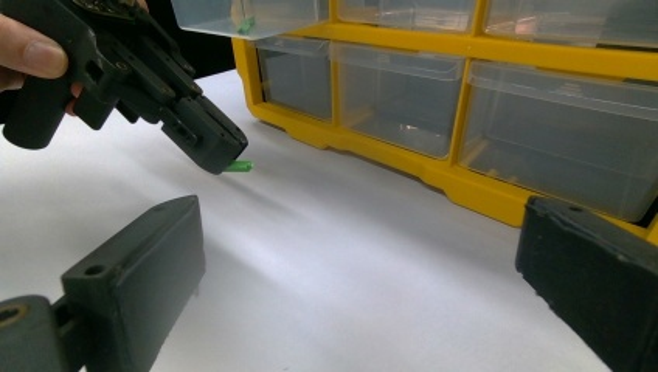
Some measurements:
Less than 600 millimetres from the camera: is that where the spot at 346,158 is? yes
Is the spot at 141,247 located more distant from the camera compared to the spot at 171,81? no
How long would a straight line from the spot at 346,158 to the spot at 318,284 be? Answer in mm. 153 millimetres
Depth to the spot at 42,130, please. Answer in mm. 207 millimetres
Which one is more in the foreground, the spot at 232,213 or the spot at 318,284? the spot at 318,284
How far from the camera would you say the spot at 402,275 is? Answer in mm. 208 millimetres
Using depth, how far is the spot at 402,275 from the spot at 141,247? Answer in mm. 172 millimetres
